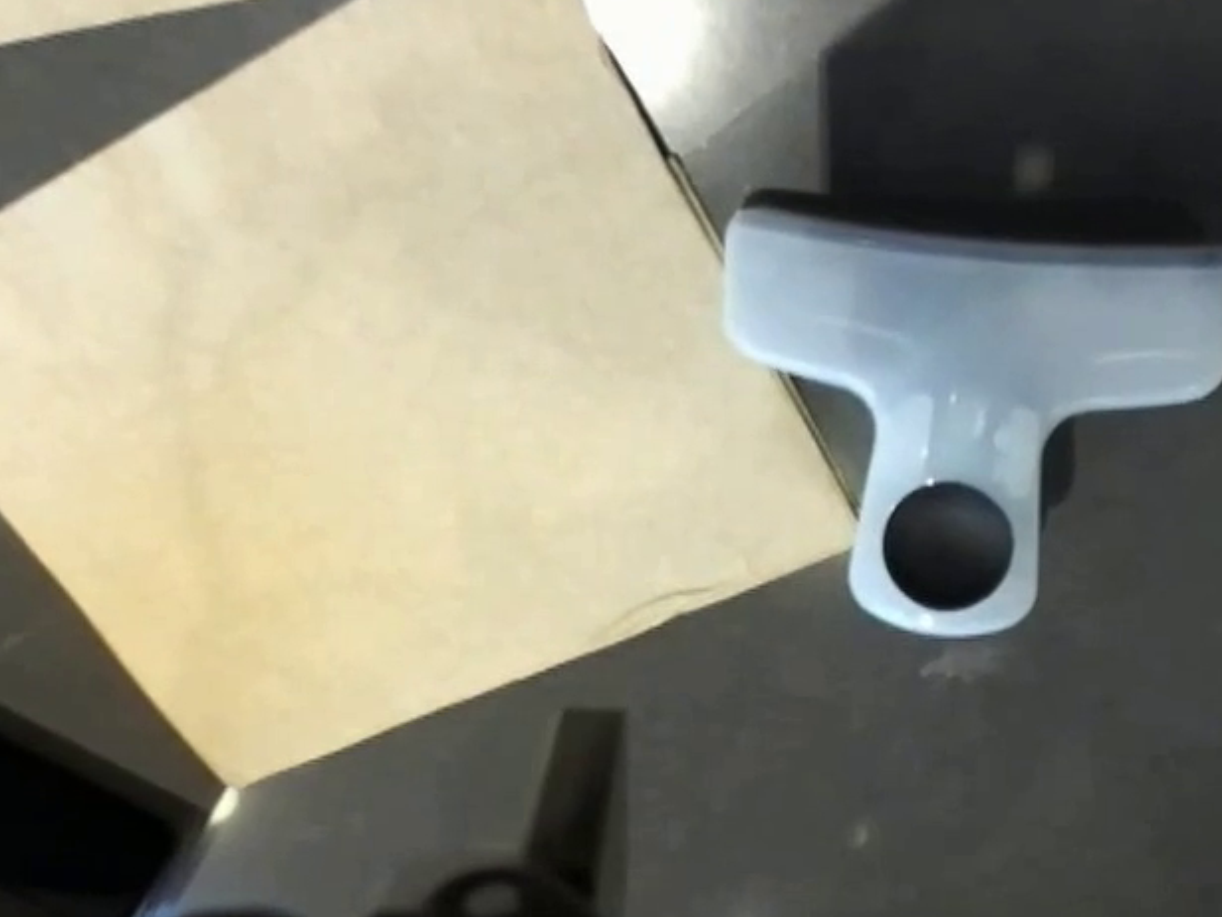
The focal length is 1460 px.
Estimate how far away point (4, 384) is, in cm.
29.8
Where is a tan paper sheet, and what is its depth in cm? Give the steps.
Position in the image: (318, 366)
Edges: (181, 105), (491, 687)
Span in pixels = √((491 - 181)² + (687 - 105)²) = 659 px
Physical span ≈ 13.1 cm
Distance from the camera = focal length × physical span / span in pixels = 1460 × 13.1 / 659 = 29.0 cm
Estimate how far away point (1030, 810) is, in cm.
33.0
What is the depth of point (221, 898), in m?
0.368
